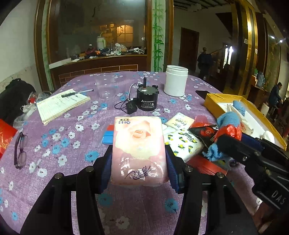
### How wide must the gripper open to fit around the pink tissue pack at pixel (x=138, y=150), in centimeters?
approximately 5.1 cm

### Pick the nearer of the purple flowered tablecloth at pixel (x=54, y=144) and the lemon-print tissue pack at pixel (x=182, y=142).
the lemon-print tissue pack

